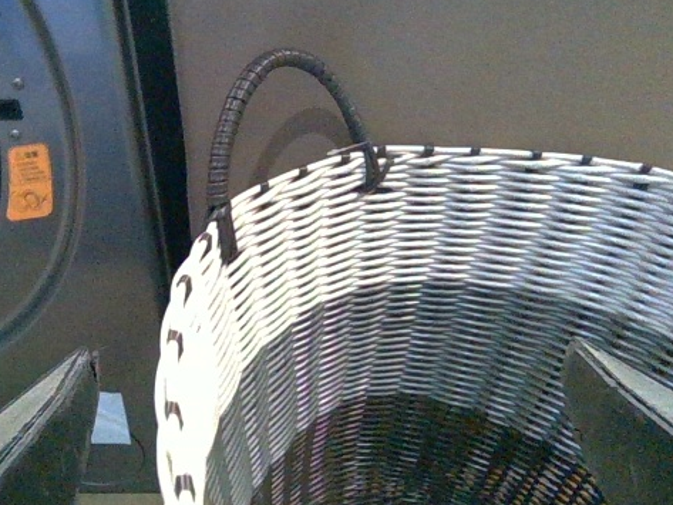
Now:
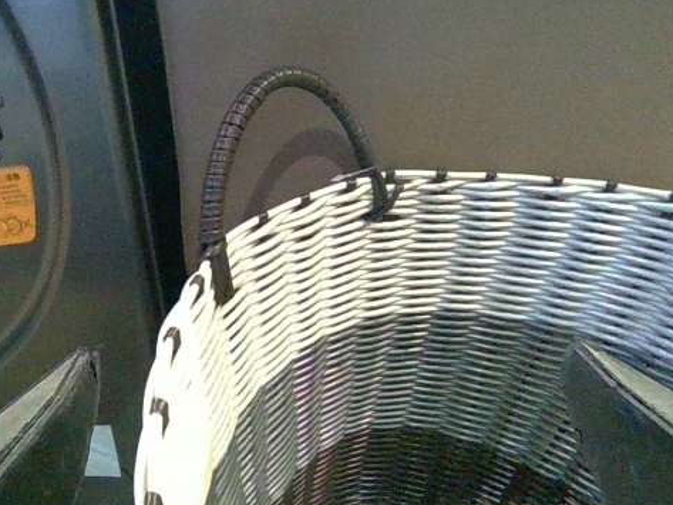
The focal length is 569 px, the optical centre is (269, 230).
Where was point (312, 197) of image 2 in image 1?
[309, 168]
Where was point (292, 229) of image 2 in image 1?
[291, 198]
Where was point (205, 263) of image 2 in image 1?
[212, 224]
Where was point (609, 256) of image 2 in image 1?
[587, 226]
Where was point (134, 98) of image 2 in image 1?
[144, 80]
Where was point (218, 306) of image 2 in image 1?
[224, 264]
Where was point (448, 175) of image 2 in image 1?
[436, 150]
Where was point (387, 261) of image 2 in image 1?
[380, 231]
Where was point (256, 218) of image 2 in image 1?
[258, 186]
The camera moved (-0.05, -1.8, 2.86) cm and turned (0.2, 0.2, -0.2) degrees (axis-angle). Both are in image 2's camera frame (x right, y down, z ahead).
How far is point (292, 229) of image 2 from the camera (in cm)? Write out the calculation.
Match in image 1: (291, 198)
Lens distortion: small
Corrected for the turn = (291, 198) rotated by (-0.2, -0.2, 0.2) degrees = (289, 200)
Disparity in y = 200 − 229 = -29 px
Pixels from centre = 200 − 230 = -30 px
Depth = (focal length × move down − pixels from centre × move ahead) ÷ disparity = (569 × (-1.8) − (-30) × 2.86) ÷ (-29) = (-1024.2 − (-85.8)) ÷ (-29) = -938.4 ÷ (-29) = 32.4 cm
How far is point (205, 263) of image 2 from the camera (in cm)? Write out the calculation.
Match in image 1: (212, 224)
Lens distortion: small
Corrected for the turn = (212, 224) rotated by (-0.2, -0.2, 0.2) degrees = (210, 226)
Disparity in y = 226 − 263 = -37 px
Pixels from centre = 226 − 230 = -4 px
Depth = (focal length × move down − pixels from centre × move ahead) ÷ disparity = (569 × (-1.8) − (-4) × 2.86) ÷ (-37) = (-1024.2 − (-11.44)) ÷ (-37) = -1012.76 ÷ (-37) = 27.4 cm
